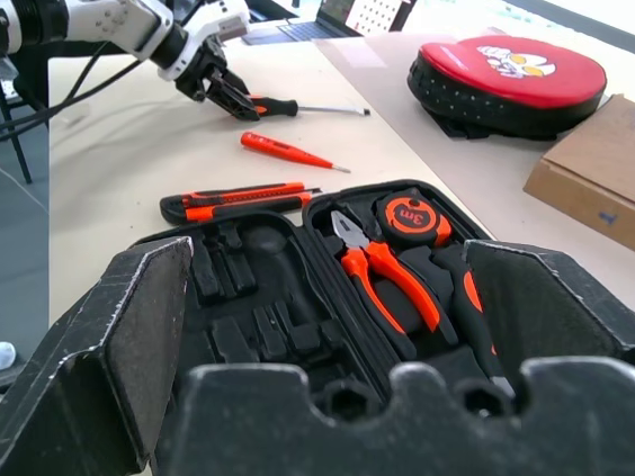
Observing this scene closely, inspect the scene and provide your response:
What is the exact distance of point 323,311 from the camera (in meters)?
0.32

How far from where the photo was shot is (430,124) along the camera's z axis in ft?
1.86

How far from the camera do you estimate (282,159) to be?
477 mm

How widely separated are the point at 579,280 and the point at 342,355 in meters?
0.24

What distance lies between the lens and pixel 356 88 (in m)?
0.62

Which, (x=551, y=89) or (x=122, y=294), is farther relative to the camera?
(x=551, y=89)

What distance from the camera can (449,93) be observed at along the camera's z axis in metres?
0.53

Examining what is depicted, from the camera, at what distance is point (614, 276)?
401 millimetres

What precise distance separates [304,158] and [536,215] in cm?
24.1

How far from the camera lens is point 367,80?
0.64 m

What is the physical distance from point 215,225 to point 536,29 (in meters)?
0.88

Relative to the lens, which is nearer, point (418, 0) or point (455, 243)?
point (455, 243)

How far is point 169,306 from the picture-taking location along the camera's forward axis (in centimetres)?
8.3

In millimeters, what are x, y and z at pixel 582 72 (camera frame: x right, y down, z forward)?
(320, -200, 549)

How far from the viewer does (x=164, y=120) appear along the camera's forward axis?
50.5cm

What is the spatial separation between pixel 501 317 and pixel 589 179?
420 mm

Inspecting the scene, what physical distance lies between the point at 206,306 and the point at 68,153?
0.825 ft

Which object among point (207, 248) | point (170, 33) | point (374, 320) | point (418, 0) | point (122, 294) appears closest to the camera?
point (122, 294)

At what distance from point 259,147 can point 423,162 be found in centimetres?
18.1

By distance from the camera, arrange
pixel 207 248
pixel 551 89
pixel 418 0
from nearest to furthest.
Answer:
pixel 207 248 → pixel 551 89 → pixel 418 0

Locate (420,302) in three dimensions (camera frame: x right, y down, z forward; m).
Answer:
(0.074, 0.046, 0.325)

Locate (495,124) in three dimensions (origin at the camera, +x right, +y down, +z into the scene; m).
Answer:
(0.209, -0.133, 0.532)

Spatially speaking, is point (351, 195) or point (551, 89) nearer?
point (351, 195)
